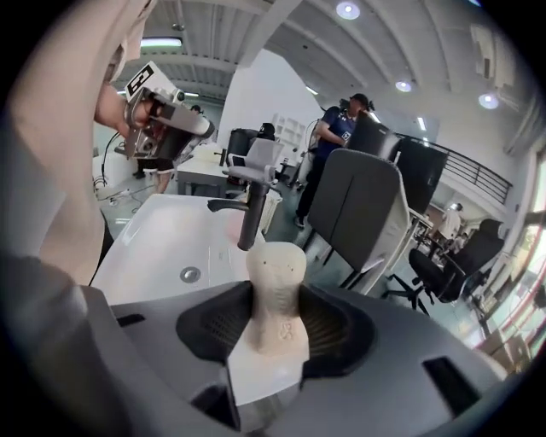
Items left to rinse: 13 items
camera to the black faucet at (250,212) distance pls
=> About 27.7 centimetres.
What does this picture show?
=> A wide-angle view from a gripper holding a pale object near a white sink in a busy open office or workshop.
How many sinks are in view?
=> There is one sink.
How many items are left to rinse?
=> There are 13 items left to rinse.
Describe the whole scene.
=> A gripper holds a pale, cream-coloured object in front of a white sink with a black faucet. Behind it is a bright, high-ceilinged workspace with desks, office chairs, monitors and a few people. Another hand-held device is visible at the upper left.
